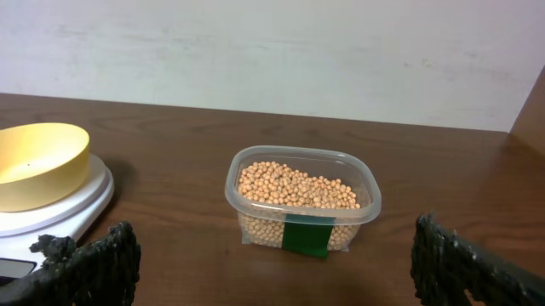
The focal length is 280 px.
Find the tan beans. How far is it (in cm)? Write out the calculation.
Location: (294, 186)
Opposite edges: (239, 179), (353, 190)
Apparent size = √((353 - 239)² + (190 - 179)²) = 115 px
Actual size ≈ 12.9 cm
Depth = focal length · actual size / apparent size = 280 · 12.9 / 115 = 31.4 cm
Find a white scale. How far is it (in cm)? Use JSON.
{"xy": [81, 208], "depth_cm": 29.3}
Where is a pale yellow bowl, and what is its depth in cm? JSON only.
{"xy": [38, 164], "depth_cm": 32.5}
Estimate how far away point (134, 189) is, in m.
0.372
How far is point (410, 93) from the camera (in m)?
0.570
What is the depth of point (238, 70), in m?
0.564
